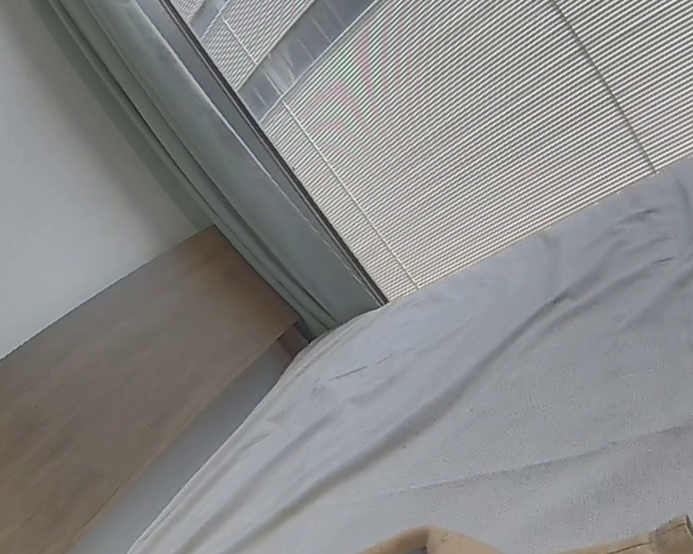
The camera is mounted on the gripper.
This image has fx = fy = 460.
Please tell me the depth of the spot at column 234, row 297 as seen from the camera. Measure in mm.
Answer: 1340 millimeters
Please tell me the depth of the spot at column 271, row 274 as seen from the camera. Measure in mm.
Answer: 1369 millimeters
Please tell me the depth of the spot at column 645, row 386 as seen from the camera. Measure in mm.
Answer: 315 millimeters
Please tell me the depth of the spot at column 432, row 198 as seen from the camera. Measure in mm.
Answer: 1153 millimeters
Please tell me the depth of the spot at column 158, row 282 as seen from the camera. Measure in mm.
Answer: 1225 millimeters
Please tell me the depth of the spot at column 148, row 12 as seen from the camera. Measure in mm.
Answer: 1296 millimeters
